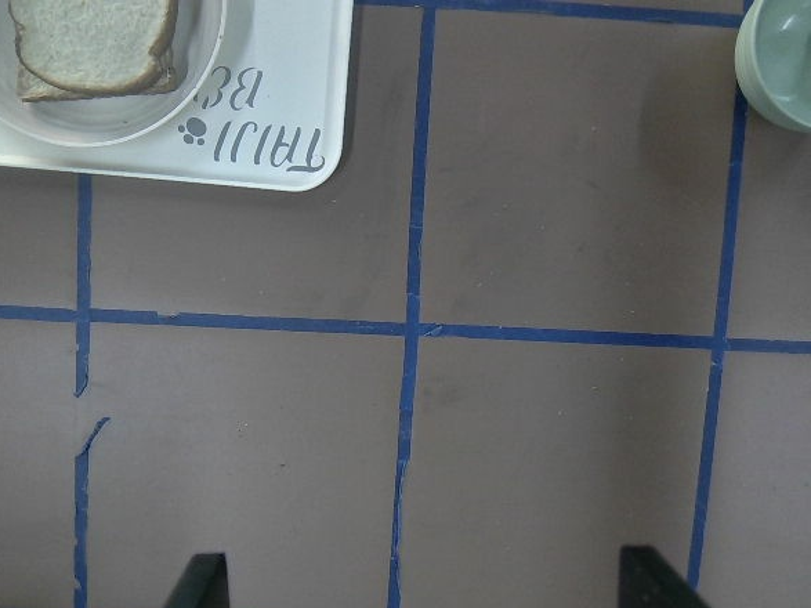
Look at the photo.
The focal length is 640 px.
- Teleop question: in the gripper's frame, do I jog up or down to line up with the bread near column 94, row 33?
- It's up.
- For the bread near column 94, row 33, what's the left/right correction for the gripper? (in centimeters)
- Looks like 19.4 centimeters to the left.
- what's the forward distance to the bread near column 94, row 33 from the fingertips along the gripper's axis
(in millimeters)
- Around 284 millimeters to go.
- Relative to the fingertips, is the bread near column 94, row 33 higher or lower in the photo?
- The bread near column 94, row 33 is higher in the photo.
